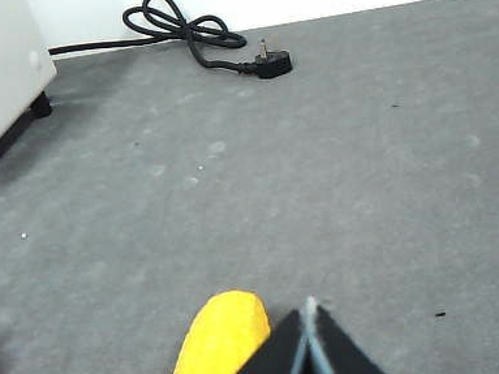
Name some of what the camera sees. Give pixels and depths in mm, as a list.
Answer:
- yellow corn cob [215,354]: 235 mm

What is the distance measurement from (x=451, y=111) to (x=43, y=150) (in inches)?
14.11

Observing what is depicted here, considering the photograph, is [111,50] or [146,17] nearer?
[146,17]

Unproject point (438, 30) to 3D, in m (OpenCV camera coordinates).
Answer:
(0.201, -0.167, 0.616)

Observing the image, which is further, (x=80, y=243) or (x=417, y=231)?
(x=80, y=243)

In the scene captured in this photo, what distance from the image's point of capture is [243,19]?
746 millimetres

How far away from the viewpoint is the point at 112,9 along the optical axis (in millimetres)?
752

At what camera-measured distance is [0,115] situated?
0.529 meters

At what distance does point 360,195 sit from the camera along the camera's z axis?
382mm

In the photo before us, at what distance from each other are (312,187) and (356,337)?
5.77 inches

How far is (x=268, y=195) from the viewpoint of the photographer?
0.408m

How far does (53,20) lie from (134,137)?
1.024ft

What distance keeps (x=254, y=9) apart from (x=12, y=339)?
52.1 cm

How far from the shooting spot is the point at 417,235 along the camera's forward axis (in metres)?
0.334

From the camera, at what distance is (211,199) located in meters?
0.419

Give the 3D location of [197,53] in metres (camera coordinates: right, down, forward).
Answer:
(-0.058, -0.152, 0.680)

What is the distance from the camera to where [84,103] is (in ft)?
2.098

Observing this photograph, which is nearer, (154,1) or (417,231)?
(417,231)
